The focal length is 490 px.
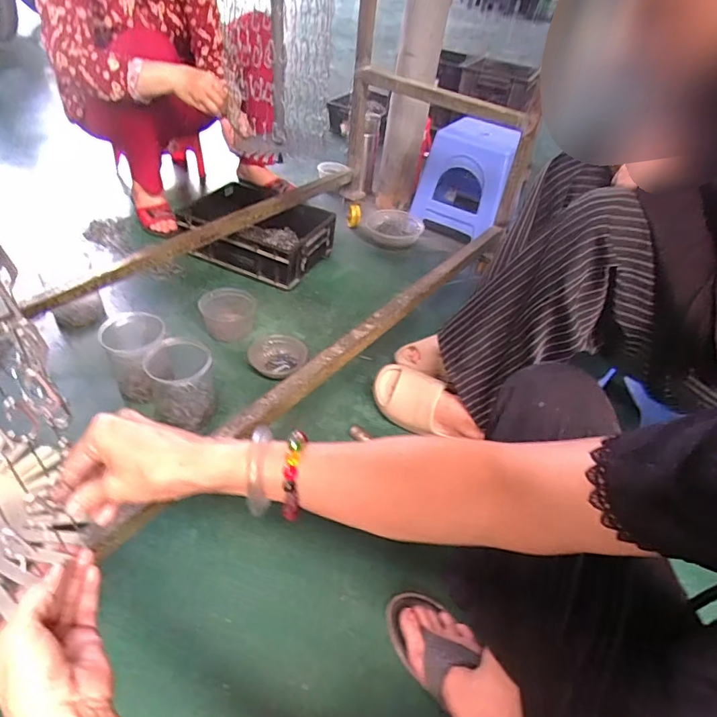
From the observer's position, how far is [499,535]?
1.111 feet

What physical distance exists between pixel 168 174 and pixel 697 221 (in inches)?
63.57

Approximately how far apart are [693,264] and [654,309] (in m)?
0.070

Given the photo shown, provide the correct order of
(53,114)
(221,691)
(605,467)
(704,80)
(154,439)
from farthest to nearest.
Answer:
(53,114) → (704,80) → (221,691) → (154,439) → (605,467)

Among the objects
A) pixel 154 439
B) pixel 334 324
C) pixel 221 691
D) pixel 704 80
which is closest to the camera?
pixel 154 439

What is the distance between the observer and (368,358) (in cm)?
105.2

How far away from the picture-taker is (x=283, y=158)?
43.17 inches

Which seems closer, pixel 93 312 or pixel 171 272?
pixel 93 312

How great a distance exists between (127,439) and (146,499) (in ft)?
0.145

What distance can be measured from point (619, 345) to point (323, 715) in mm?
606

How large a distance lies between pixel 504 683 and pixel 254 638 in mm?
310

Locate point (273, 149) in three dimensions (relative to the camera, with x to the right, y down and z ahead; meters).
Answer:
(-0.188, -0.462, 1.078)

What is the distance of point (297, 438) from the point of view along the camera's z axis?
0.357 metres

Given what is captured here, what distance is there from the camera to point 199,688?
57.6cm

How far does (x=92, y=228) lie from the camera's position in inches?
51.61

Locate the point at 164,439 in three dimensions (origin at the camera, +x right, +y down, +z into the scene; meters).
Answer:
(-0.139, 0.058, 0.349)

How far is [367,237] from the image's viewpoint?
141.5 centimetres

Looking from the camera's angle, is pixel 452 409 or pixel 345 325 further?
pixel 345 325

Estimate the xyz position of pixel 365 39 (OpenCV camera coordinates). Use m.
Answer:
(0.016, -0.721, 1.104)

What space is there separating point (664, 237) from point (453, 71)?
4.926 feet

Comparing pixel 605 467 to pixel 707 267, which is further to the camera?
pixel 707 267

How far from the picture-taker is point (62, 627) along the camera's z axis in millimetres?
376

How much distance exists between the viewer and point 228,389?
3.187 feet
